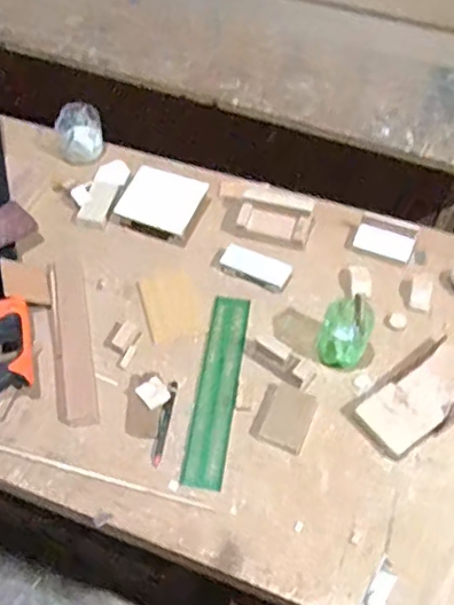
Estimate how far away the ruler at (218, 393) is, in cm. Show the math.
Opposite edges: (235, 298), (199, 489)
Real size ≈ 23.3 cm
Size in the image = sqrt((235 - 199)^2 + (489 - 298)^2) = 194 px
Focal length ≈ 640 px
Depth = focal length * real size / size in the image = 640 * 23.3 / 194 = 76.9 cm
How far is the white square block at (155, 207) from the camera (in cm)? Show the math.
Opposite edges: (123, 190), (196, 214)
Real size ≈ 10.7 cm
Size in the image = sqrt((196 - 123)^2 + (214 - 190)^2) = 77 px
Depth = focal length * real size / size in the image = 640 * 10.7 / 77 = 88.9 cm
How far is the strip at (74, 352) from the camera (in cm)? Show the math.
Opposite edges: (67, 256), (79, 426)
Real size ≈ 21.4 cm
Size in the image = sqrt((79 - 67)^2 + (426 - 256)^2) = 170 px
Depth = focal length * real size / size in the image = 640 * 21.4 / 170 = 80.6 cm
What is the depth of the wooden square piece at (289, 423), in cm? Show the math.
Opposite edges: (296, 387), (273, 445)
Real size ≈ 7.2 cm
Size in the image = sqrt((296 - 273)^2 + (445 - 387)^2) = 62 px
Depth = focal length * real size / size in the image = 640 * 7.2 / 62 = 74.3 cm
